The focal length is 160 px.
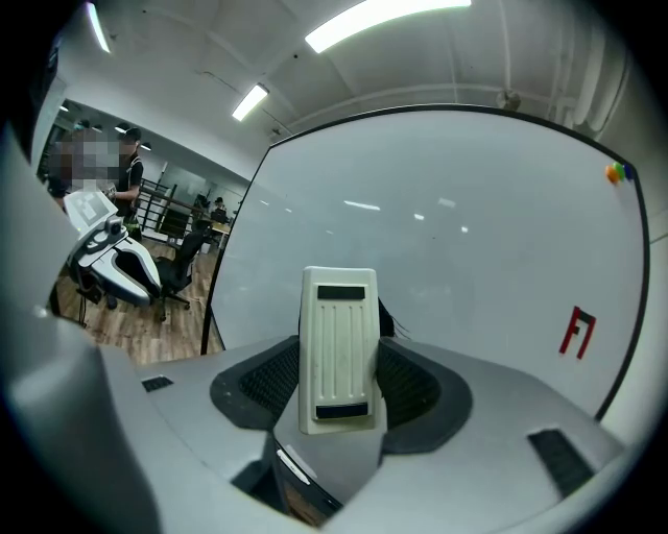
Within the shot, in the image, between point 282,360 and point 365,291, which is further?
point 365,291

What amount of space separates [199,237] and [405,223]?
2083 mm

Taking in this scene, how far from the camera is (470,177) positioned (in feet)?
0.56

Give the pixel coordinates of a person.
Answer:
(119, 184)

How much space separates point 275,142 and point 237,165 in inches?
52.68

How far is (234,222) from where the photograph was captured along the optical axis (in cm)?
70.7

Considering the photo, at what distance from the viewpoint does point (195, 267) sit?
2.80m

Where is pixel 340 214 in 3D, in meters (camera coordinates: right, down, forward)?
(0.009, -0.092, 0.296)

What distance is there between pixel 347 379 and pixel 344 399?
1.5 cm

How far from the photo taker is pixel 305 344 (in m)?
0.09

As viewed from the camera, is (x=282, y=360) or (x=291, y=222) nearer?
(x=282, y=360)

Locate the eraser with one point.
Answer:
[339, 347]

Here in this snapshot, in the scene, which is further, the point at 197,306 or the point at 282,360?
the point at 197,306

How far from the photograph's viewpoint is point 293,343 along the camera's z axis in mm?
82

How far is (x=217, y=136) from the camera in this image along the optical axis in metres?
2.89

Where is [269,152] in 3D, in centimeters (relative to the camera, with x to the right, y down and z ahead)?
(-33.0, -54.7, 66.2)

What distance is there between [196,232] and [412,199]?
200.6cm

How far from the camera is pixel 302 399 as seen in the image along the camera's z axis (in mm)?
80

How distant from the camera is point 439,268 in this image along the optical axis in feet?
0.59
